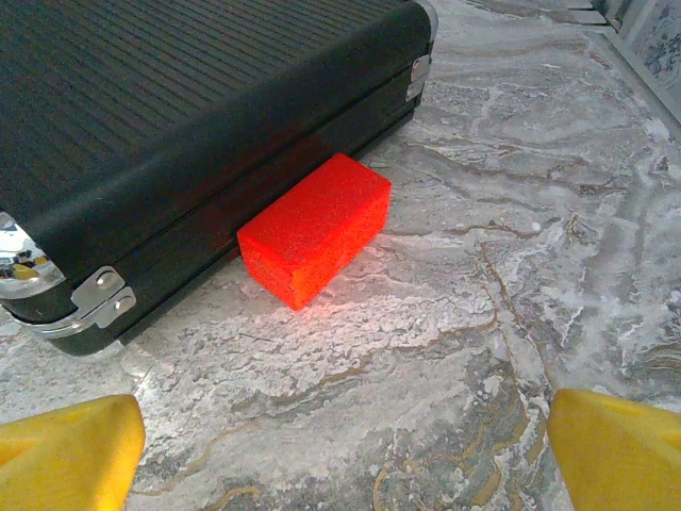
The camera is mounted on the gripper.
The depth of the spot at pixel (200, 275) is 15.4 centimeters.
Judging by eye, the spot at pixel (164, 268) is 13.6 centimeters from the camera.
The scene depth at the spot at pixel (522, 448) is 14.0 centimeters.
The picture puts the spot at pixel (105, 381) at a depth of 14.8 centimeters.
Measured from the camera, the spot at pixel (403, 404) is 14.8 centimeters away.
